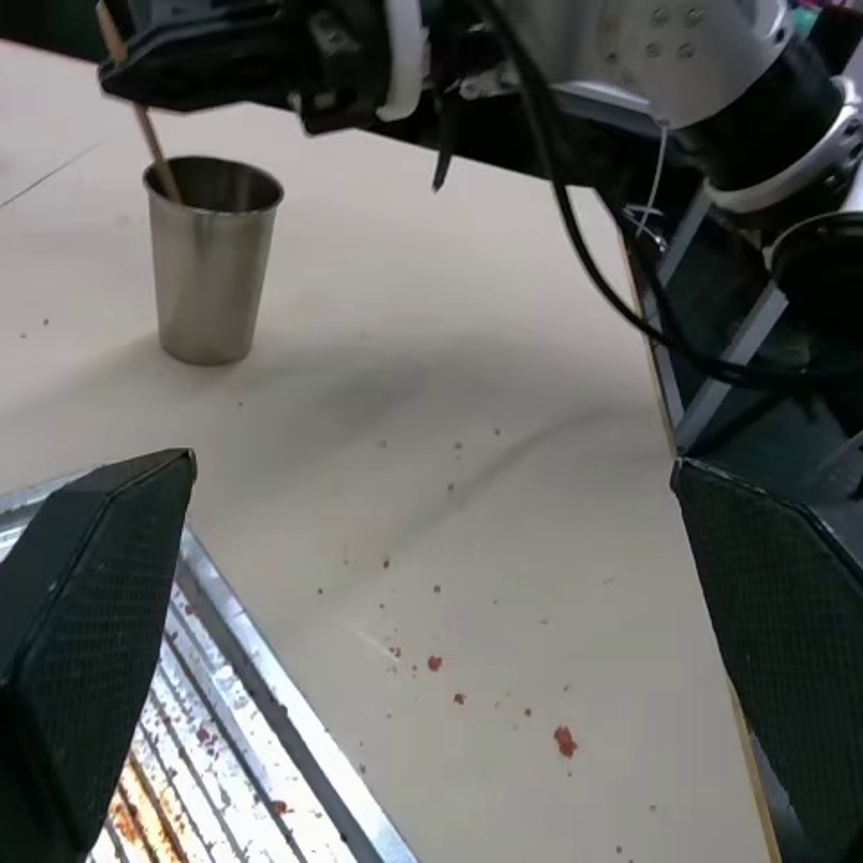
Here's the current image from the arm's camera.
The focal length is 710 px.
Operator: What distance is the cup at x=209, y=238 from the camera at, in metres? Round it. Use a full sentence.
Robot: The estimated depth of the cup at x=209, y=238 from the camera is 0.30 metres.
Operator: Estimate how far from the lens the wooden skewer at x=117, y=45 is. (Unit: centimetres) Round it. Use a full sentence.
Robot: Along the camera's viewing axis, the wooden skewer at x=117, y=45 is 24 centimetres out.
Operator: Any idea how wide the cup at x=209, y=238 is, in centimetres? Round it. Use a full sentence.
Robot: The real width of the cup at x=209, y=238 is roughly 5 centimetres.
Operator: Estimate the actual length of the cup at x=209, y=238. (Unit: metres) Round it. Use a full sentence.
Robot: Lengthwise, the cup at x=209, y=238 comes in at around 0.10 metres.
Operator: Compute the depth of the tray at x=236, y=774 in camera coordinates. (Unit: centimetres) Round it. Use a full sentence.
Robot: The camera is separated from the tray at x=236, y=774 by 20 centimetres.
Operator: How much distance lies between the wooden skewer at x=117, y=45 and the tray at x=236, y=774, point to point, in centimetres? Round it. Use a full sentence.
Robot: The tray at x=236, y=774 lies at a distance from the wooden skewer at x=117, y=45 of about 24 centimetres.
